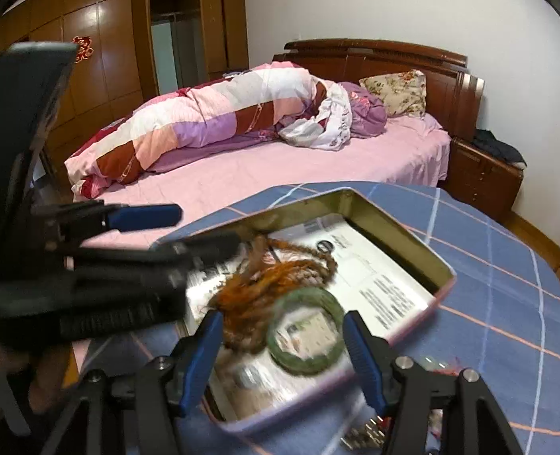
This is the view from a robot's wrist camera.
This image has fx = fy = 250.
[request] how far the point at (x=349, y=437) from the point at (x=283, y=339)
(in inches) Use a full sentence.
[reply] The direct distance between the point at (x=349, y=437) and the point at (x=283, y=339) works out to 3.5 inches.
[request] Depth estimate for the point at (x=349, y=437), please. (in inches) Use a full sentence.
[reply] In camera coordinates, the point at (x=349, y=437) has a depth of 4.2 inches.
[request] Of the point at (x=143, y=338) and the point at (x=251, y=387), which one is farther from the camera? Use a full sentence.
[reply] Of the point at (x=251, y=387) and the point at (x=143, y=338), the one with the larger depth is the point at (x=143, y=338).
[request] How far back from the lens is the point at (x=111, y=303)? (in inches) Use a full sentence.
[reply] The camera is separated from the point at (x=111, y=303) by 2.3 inches.
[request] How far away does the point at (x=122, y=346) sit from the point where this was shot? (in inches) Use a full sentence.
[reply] The z-distance from the camera to the point at (x=122, y=346) is 6.0 inches.
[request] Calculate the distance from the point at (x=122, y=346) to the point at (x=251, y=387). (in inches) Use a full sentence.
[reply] The segment joining the point at (x=122, y=346) and the point at (x=251, y=387) has a length of 4.5 inches.
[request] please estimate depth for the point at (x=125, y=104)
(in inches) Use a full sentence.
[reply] The camera sees the point at (x=125, y=104) at a depth of 77.3 inches.
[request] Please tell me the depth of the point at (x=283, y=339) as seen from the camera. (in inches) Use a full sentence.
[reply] The camera sees the point at (x=283, y=339) at a depth of 6.6 inches.
